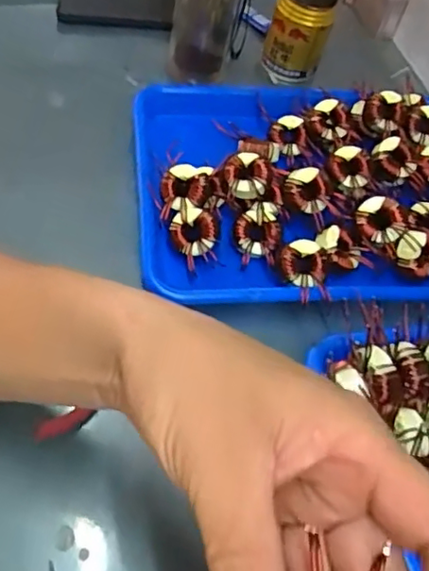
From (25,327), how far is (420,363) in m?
0.28

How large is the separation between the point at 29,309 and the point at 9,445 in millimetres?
155

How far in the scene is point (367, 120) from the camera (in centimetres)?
57.4

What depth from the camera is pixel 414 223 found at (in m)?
0.52

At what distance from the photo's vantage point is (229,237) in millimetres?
501

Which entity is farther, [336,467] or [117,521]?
[117,521]

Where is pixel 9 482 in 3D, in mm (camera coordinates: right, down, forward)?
(-132, 123, 381)

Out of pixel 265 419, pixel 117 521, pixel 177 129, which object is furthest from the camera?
pixel 177 129

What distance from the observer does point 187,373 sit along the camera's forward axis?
0.718ft

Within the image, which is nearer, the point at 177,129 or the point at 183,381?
the point at 183,381

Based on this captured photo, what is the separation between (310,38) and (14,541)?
531mm

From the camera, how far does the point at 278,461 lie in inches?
8.32

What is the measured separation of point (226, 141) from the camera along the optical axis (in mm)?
541

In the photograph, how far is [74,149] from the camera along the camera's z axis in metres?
0.58

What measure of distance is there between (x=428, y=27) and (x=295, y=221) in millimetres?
309

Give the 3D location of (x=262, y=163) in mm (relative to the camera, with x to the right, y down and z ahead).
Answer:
(40, -106, 492)

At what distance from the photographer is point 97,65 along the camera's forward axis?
0.63m

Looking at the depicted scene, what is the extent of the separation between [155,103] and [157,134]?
0.05 m

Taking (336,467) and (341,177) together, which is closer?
(336,467)

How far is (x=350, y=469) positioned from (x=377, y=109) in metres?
0.43

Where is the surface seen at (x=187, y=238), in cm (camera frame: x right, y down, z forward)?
(-2.3, -4.1, 47.3)

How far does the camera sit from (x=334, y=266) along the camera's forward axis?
0.49m

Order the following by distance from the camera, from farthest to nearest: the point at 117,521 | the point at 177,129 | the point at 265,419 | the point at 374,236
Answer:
the point at 177,129 > the point at 374,236 > the point at 117,521 > the point at 265,419
